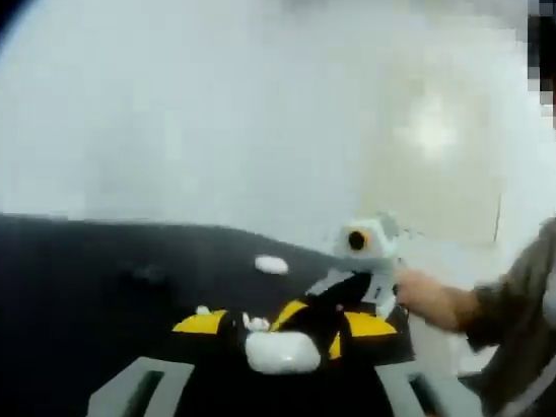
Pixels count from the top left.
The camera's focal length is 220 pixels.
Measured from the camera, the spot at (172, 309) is 18.3 cm away.
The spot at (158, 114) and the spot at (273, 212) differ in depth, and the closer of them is the spot at (158, 114).
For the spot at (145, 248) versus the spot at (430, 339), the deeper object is the spot at (430, 339).
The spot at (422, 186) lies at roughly 63.5 cm from the camera.
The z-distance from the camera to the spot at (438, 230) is 59.6 cm.
